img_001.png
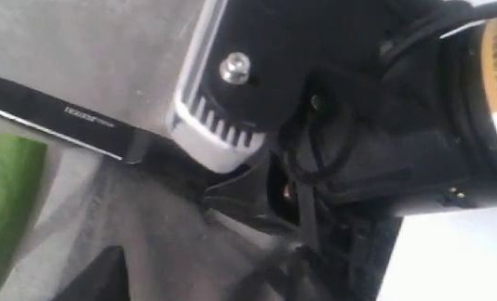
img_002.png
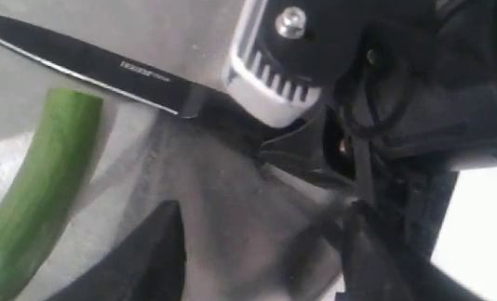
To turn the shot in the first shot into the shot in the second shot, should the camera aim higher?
no

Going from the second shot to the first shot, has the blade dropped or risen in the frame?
dropped

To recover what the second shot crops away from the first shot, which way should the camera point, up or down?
up

